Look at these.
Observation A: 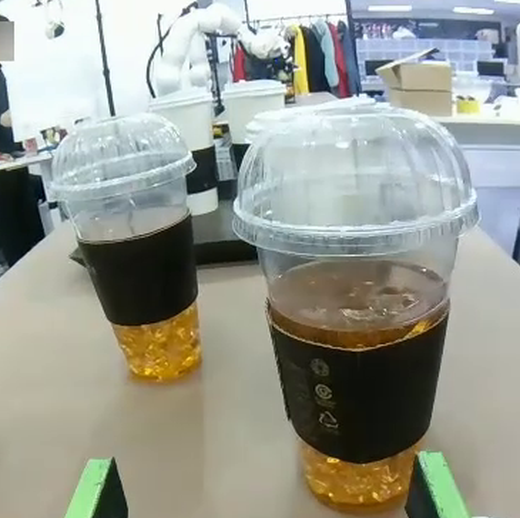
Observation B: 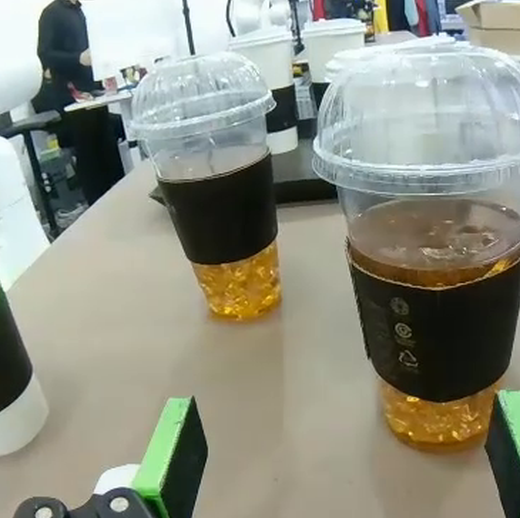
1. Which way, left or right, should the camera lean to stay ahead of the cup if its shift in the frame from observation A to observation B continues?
right
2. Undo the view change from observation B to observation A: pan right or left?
left
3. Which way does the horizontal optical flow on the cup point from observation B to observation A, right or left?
left
